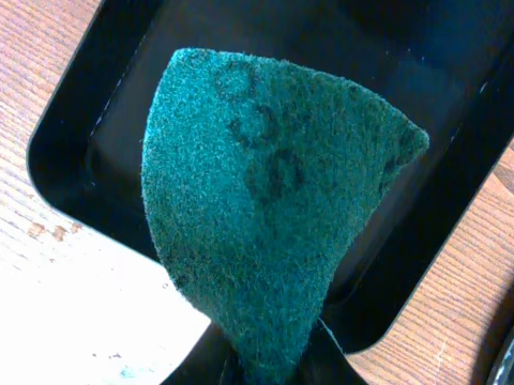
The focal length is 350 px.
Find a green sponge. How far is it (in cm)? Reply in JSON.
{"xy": [278, 150], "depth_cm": 6.5}
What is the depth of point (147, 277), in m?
0.20
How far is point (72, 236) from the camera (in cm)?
19.6
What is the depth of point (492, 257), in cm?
21.0
